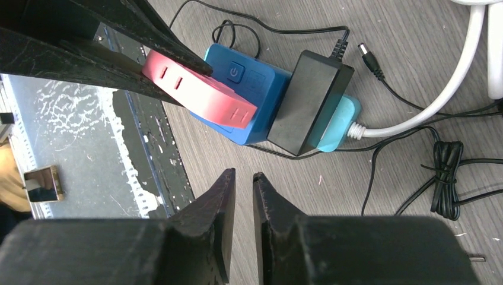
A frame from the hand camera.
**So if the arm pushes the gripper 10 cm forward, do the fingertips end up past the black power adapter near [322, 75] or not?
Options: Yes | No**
Yes

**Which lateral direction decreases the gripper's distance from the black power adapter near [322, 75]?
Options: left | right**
right

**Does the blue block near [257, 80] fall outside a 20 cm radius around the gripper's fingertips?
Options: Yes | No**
No

